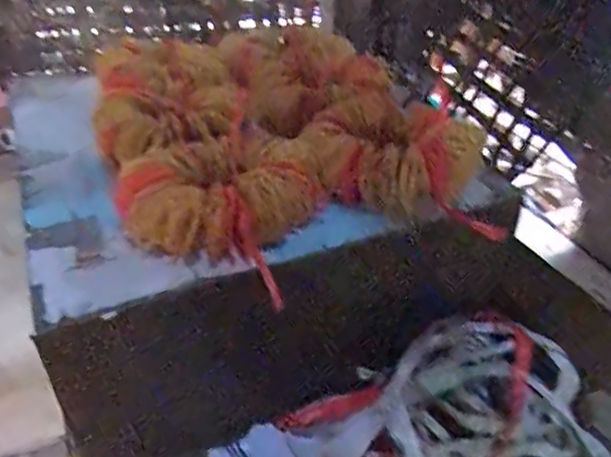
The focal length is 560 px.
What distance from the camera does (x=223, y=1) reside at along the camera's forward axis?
113.7 centimetres

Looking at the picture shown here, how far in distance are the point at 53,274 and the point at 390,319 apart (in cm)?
35.9

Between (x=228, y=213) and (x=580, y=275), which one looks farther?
(x=580, y=275)

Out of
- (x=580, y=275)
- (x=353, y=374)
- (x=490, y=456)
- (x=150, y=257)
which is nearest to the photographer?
(x=150, y=257)

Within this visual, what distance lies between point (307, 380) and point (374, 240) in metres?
0.186

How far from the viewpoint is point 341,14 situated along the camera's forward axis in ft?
3.929

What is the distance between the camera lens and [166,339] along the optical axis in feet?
1.771

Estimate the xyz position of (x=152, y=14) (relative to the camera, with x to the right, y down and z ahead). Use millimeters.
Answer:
(-307, -432, 1129)

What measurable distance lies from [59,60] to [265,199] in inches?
31.67

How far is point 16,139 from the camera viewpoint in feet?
3.430

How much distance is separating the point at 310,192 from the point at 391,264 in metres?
0.130

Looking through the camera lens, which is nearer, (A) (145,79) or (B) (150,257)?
(B) (150,257)

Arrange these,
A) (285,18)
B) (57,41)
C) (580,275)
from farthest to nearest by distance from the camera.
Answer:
(285,18)
(57,41)
(580,275)

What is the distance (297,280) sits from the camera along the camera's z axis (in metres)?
0.572

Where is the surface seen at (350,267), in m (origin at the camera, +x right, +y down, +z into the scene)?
(0.048, 0.041, 0.592)

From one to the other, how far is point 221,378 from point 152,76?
1.402 ft

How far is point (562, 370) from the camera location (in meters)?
0.623

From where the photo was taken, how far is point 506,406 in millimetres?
612

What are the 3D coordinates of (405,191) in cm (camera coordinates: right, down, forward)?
(10.3, -3.8, 57.3)

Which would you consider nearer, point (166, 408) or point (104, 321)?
point (104, 321)

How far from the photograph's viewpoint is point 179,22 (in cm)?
110.7

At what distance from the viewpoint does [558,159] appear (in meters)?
0.905

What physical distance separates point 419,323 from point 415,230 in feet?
0.410
